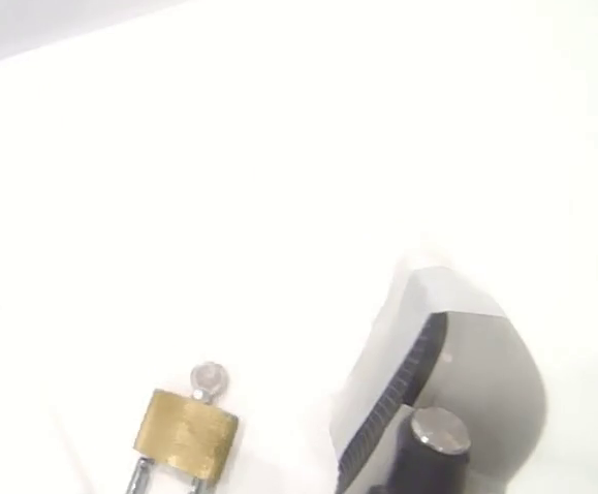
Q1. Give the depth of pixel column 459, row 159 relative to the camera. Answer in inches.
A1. 10.9 inches

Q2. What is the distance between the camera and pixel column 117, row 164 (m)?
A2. 0.331 metres

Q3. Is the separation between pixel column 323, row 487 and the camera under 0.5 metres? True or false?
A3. true

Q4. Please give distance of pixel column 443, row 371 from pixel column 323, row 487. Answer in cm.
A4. 15.1 centimetres

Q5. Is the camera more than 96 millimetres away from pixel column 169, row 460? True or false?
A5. true

